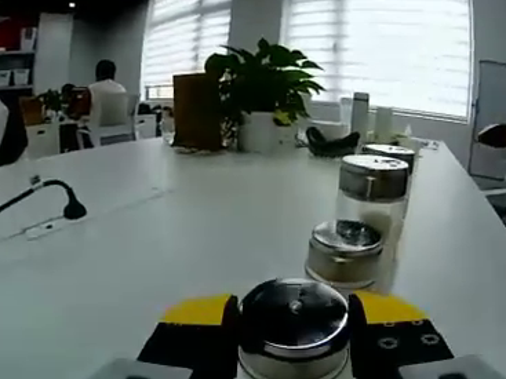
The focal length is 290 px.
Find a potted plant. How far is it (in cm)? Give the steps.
Location: (266, 83)
Edge pixels: (257, 51), (286, 145)
Size in pixels = √((286 - 257)² + (145 - 51)²) = 98 px
True size ≈ 31.7 cm
Depth = focal length · true size / size in pixels = 290 · 31.7 / 98 = 93.8 cm
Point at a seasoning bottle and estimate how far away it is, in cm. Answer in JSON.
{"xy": [294, 317], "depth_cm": 9.3}
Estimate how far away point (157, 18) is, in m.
3.377
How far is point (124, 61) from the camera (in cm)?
373.3
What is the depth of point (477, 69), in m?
1.830
